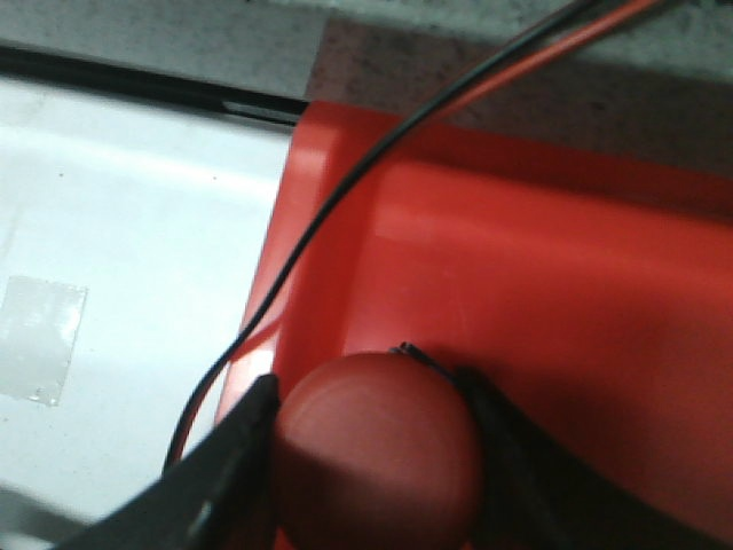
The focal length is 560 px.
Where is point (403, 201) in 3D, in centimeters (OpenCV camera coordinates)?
(1.4, -2.0, 18.7)

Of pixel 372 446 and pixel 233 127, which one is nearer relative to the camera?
pixel 372 446

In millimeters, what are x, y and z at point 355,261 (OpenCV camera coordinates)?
(-2, 0, 184)

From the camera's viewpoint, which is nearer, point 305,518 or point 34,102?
point 305,518

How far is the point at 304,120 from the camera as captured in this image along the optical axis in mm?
166

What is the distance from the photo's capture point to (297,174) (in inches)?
6.40

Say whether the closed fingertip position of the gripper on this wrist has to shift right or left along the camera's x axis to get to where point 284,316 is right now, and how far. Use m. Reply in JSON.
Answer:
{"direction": "left", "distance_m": 0.025}

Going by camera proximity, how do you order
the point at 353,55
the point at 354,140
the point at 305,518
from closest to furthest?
the point at 305,518 → the point at 353,55 → the point at 354,140

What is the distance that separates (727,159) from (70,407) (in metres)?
0.199

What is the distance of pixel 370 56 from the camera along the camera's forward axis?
0.111m

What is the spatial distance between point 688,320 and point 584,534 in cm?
13.4

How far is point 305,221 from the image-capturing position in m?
0.161

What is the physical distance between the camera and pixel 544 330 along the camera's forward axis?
0.578 ft

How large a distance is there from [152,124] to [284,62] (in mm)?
98

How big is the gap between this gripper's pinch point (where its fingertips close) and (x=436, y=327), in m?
0.068

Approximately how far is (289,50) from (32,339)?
0.470ft

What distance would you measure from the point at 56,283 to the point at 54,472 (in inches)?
2.47

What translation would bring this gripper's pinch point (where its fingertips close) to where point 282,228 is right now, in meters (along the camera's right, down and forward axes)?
(-0.026, -0.041, 0.044)

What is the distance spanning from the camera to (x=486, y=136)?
0.150 meters

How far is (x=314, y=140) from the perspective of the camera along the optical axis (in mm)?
163

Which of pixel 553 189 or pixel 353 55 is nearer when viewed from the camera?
pixel 353 55

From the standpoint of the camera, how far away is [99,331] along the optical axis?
0.633ft

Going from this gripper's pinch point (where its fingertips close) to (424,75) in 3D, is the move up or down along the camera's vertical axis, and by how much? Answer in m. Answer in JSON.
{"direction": "up", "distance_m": 0.069}

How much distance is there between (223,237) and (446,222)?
0.076 metres

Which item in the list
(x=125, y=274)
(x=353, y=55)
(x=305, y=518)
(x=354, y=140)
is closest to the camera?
(x=305, y=518)

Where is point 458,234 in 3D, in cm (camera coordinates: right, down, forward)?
(3.1, -0.9, 18.3)

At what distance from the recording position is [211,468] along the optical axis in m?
0.079
